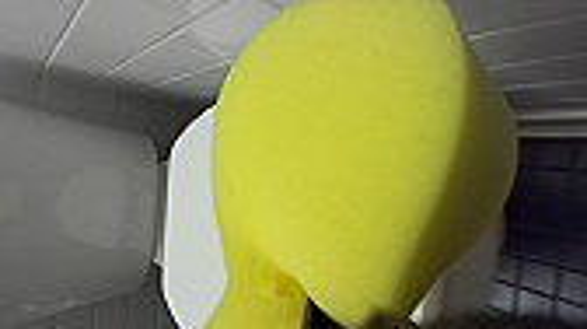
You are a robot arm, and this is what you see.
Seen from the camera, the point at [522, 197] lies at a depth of 54 centimeters.
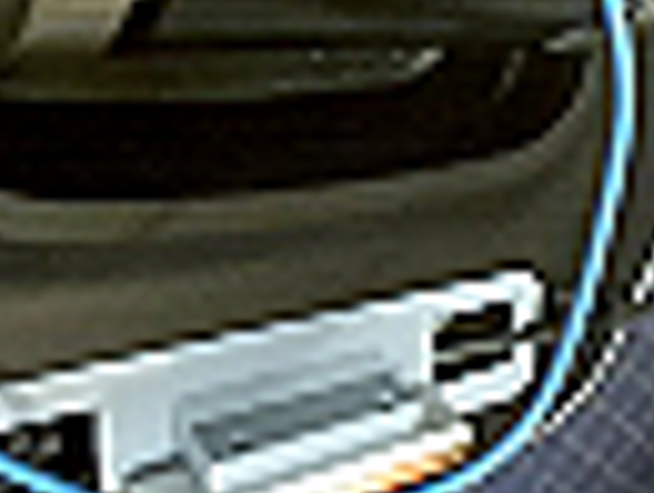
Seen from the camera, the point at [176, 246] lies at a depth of 26 centimeters.
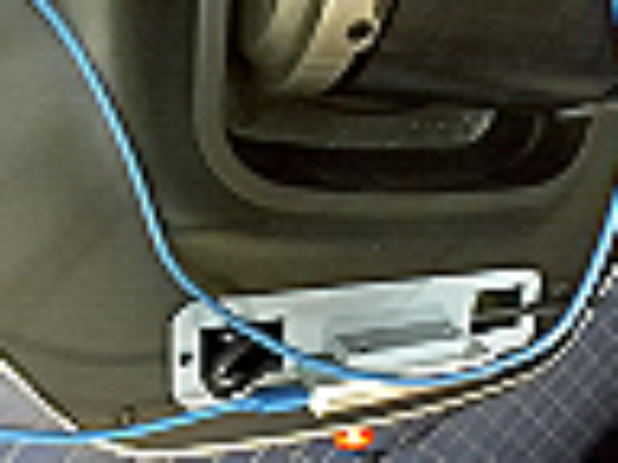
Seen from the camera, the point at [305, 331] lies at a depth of 28 centimeters.
